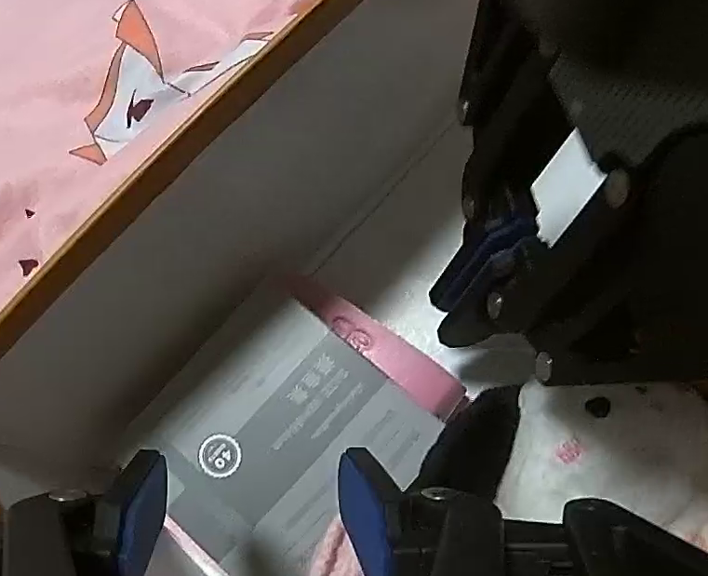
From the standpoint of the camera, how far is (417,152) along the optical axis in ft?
0.88

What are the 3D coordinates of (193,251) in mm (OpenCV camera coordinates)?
(-47, -11, 198)

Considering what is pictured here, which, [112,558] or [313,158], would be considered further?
[313,158]

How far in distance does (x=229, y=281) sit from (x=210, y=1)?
0.678 feet

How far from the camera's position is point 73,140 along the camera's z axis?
1.041ft

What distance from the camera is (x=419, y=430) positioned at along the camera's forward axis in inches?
7.71

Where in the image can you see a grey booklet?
[299,423]

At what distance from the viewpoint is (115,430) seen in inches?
8.79

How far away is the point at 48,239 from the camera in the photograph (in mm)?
290

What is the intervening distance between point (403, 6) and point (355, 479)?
144 mm

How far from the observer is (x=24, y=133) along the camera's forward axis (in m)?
0.32

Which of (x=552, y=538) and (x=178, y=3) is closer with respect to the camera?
(x=552, y=538)

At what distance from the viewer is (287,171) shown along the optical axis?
21.2 cm

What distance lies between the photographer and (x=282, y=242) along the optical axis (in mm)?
235

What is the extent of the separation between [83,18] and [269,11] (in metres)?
0.11

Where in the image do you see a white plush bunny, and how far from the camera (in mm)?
[652,451], 161 mm

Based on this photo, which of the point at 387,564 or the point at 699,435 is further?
the point at 699,435

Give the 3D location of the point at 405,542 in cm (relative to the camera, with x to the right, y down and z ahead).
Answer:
(0.9, 3.9, 10.1)
